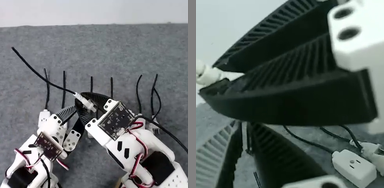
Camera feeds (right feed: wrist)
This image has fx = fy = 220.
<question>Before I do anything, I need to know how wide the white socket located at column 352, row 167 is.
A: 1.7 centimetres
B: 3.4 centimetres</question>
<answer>B</answer>
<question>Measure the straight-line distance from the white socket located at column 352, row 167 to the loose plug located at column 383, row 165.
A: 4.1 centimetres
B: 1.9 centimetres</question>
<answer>A</answer>
